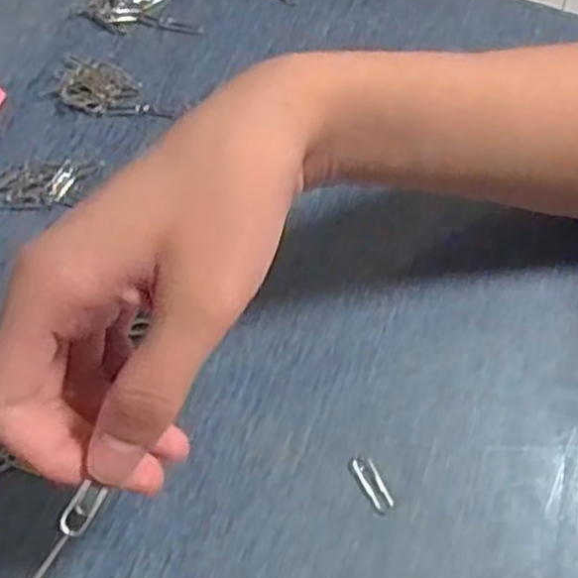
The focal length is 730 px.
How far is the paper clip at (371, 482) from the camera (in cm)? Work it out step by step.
Edge pixels: (354, 457), (387, 513)
Physical size ≈ 2.9 cm
Size in the image = sqrt((387 - 354)^2 + (513 - 457)^2) = 65 px
Depth = focal length * physical size / size in the image = 730 * 2.9 / 65 = 32.6 cm
